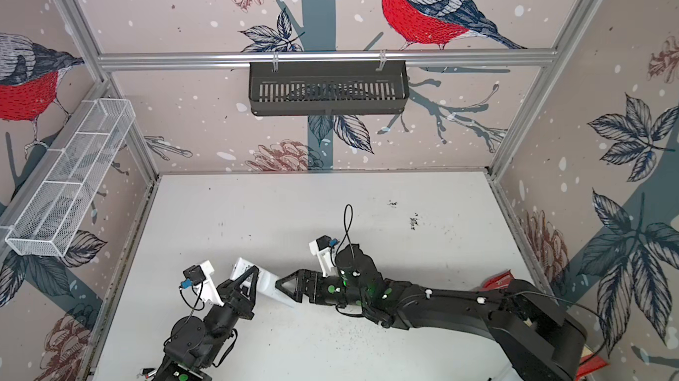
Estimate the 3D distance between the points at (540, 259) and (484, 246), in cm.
16.8
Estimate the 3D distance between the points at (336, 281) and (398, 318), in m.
0.151
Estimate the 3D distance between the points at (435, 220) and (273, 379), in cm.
65.9
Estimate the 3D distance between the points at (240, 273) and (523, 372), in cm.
50.4
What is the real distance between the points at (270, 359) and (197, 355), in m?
0.294
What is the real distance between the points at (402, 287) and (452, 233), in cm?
49.8
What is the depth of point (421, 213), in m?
1.124
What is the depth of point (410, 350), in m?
0.859
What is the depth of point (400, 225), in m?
1.105
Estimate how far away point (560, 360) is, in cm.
45.0
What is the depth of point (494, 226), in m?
1.096
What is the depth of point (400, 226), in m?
1.100
